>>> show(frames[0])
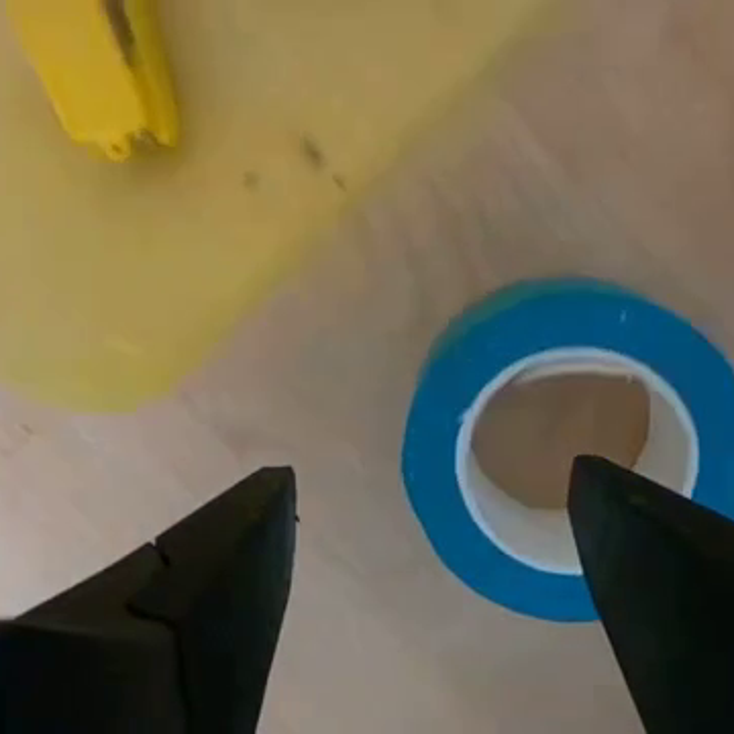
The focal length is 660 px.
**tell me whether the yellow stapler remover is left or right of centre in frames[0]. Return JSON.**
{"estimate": "left"}

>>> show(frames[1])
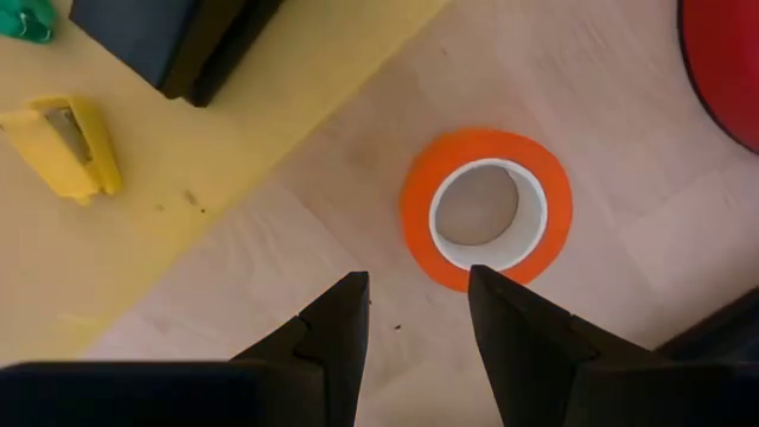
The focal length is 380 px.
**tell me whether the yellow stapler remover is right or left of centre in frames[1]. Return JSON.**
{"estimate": "left"}

